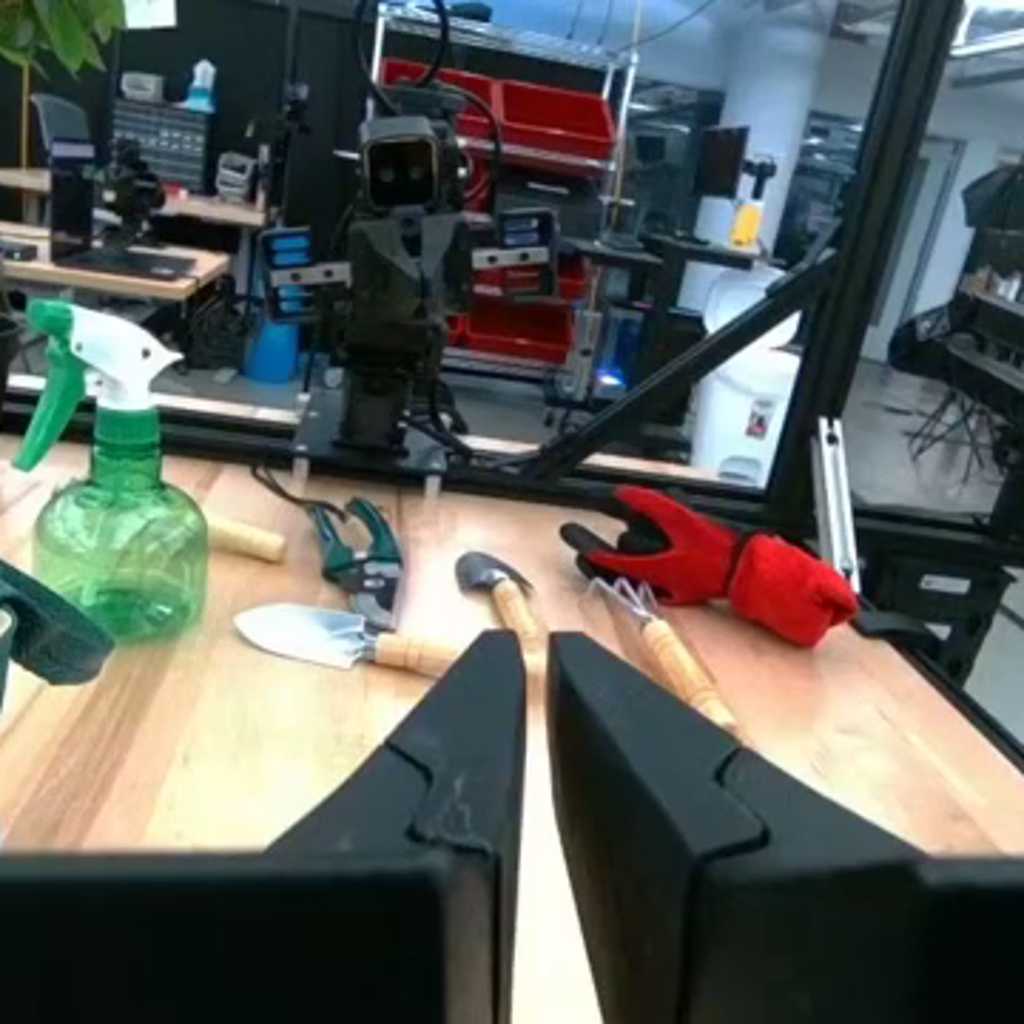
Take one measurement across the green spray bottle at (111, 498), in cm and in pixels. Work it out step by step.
Real size: about 16.6 cm
Edge pixels: (80, 309), (134, 637)
Size in the image = sqrt((134 - 80)^2 + (637 - 309)^2) = 332 px
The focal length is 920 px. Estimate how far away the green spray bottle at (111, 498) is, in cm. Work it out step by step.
Depth = focal length * real size / size in the image = 920 * 16.6 / 332 = 46.0 cm
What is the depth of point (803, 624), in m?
0.57
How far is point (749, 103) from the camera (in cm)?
447.3
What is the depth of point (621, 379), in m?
4.54
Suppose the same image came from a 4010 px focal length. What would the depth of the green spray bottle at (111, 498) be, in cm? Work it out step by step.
Depth = focal length * real size / size in the image = 4010 * 16.6 / 332 = 200.5 cm
